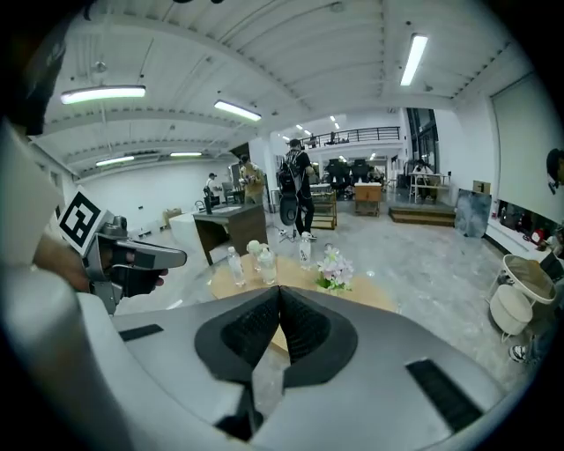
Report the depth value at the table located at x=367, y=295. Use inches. Close to 19.6 in.
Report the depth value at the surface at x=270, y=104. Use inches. Close to 97.7 in.
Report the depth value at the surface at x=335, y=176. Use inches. Close to 143.7 in.
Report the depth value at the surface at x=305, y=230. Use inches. Close to 82.5 in.
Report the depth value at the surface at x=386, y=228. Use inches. Close to 81.6 in.
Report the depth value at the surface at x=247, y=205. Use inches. Close to 57.1 in.
